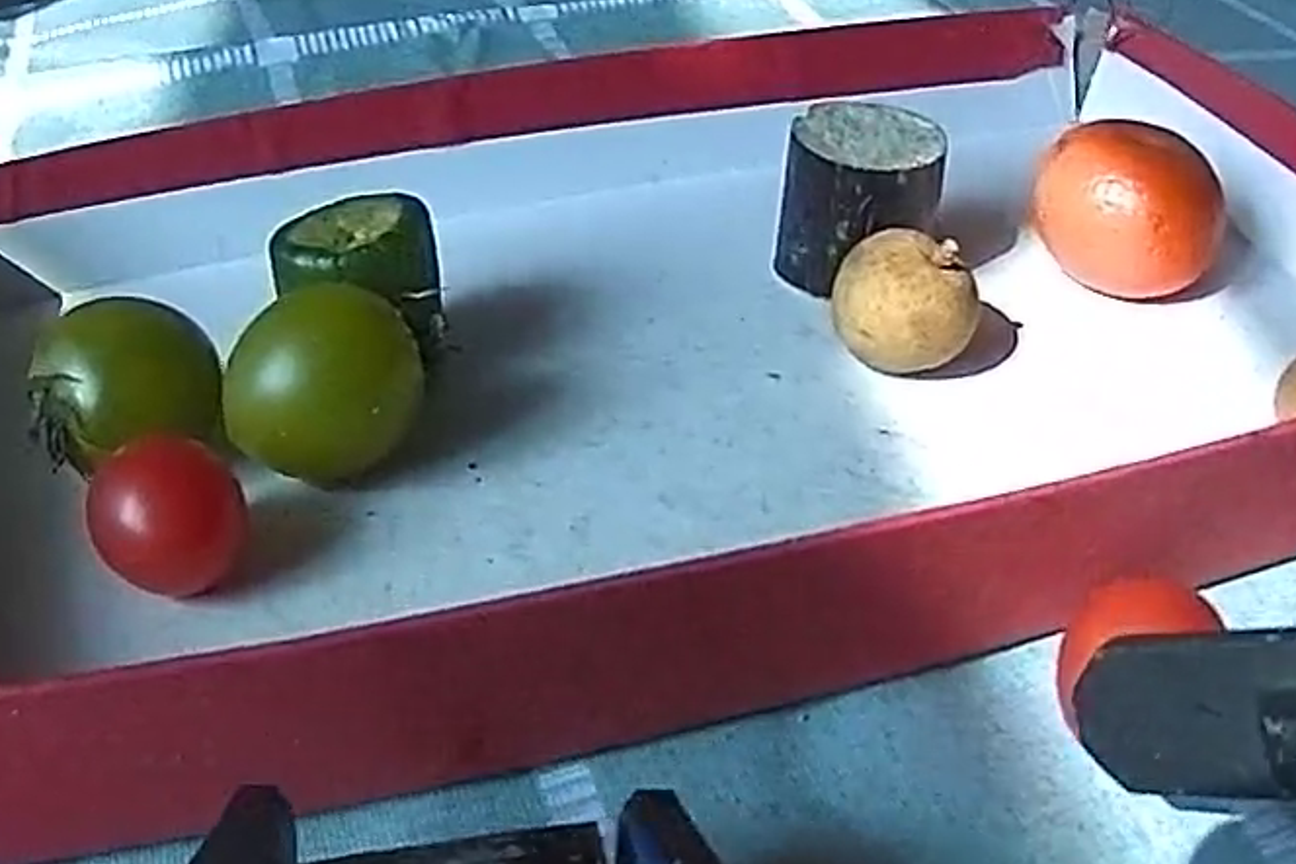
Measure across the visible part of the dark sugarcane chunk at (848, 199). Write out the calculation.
Actual size ≈ 3.2 cm
Edges: (784, 191), (935, 210)
Size in the image = √((935 − 784)² + (210 − 191)²) = 152 px
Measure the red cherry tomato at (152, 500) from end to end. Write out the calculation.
Actual size ≈ 2.6 cm
Edges: (109, 457), (226, 574)
Size in the image = √((226 − 109)² + (574 − 457)²) = 165 px
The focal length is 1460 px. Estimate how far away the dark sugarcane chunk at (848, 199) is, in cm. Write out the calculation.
Distance = focal length × actual size ÷ size in the image = 1460 × 3.2 ÷ 152 = 30.7 cm
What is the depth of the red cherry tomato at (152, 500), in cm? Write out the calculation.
Distance = focal length × actual size ÷ size in the image = 1460 × 2.6 ÷ 165 = 23.0 cm
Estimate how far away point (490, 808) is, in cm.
19.2
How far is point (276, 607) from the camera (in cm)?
22.9
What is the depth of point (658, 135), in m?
0.35
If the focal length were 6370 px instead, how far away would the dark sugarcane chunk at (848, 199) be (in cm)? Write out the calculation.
Distance = focal length × actual size ÷ size in the image = 6370 × 3.2 ÷ 152 = 134.1 cm
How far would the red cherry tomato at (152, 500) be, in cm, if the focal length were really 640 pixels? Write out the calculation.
Distance = focal length × actual size ÷ size in the image = 640 × 2.6 ÷ 165 = 10.1 cm
